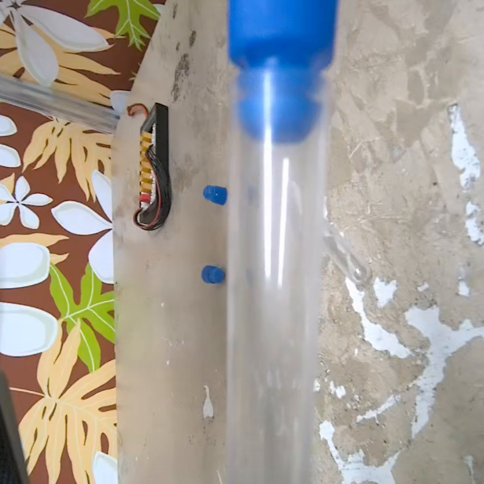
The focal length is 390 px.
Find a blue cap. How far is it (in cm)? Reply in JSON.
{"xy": [276, 28], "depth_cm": 4.9}
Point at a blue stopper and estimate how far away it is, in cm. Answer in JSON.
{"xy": [214, 277], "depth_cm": 36.4}
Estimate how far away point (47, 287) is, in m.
0.659
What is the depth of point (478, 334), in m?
0.176
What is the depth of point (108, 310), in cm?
70.3
